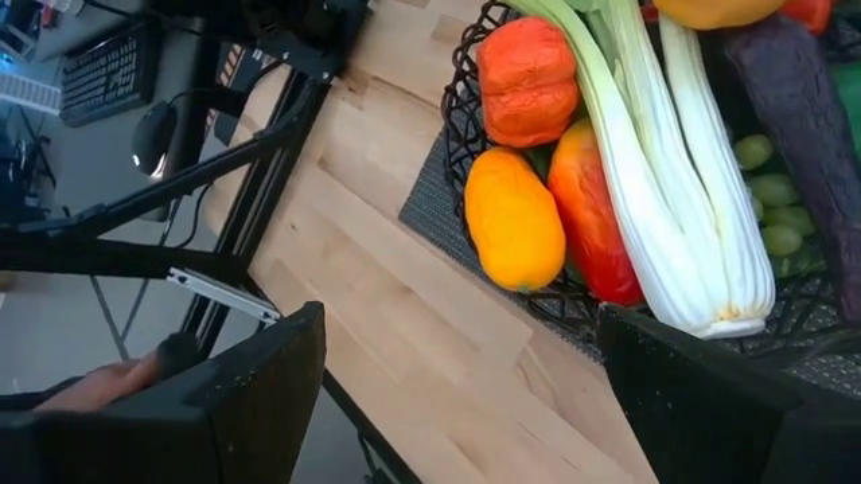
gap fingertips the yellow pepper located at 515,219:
6.2 inches
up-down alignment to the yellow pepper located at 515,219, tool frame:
down: 0.8 inches
